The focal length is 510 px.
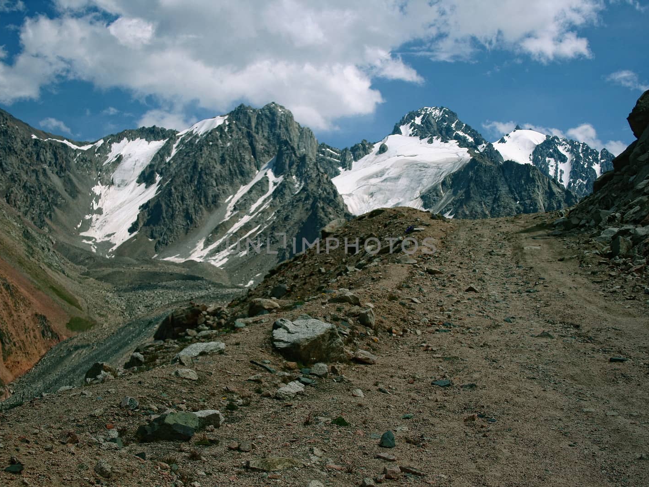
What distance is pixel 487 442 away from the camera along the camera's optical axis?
8.86 metres

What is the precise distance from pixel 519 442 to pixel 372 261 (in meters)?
15.8

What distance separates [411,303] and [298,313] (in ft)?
16.4

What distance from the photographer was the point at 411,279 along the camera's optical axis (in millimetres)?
21185

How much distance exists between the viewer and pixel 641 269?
63.0 ft

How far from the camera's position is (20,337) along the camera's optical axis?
193 ft

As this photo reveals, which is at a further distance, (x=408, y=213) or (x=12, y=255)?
(x=12, y=255)

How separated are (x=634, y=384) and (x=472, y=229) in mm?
22784

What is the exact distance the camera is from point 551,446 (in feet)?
28.5

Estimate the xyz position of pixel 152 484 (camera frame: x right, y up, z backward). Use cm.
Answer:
(-231, -322, -687)

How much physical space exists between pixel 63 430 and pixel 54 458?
142 centimetres

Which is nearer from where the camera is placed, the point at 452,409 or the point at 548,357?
the point at 452,409

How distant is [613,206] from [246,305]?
838 inches

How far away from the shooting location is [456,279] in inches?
863

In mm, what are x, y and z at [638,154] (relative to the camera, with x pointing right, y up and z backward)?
(19494, 5491, -31582)

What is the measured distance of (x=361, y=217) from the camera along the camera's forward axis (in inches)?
1300

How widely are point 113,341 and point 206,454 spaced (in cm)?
4520

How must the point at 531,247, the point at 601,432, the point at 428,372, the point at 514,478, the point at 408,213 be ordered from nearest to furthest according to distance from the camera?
the point at 514,478 → the point at 601,432 → the point at 428,372 → the point at 531,247 → the point at 408,213

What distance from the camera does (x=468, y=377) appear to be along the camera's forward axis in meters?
12.1

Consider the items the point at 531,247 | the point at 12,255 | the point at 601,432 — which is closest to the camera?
the point at 601,432

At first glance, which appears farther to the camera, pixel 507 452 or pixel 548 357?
pixel 548 357

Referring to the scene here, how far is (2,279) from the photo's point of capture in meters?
62.2

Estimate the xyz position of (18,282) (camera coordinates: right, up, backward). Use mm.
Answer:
(-40574, -5158, -68328)
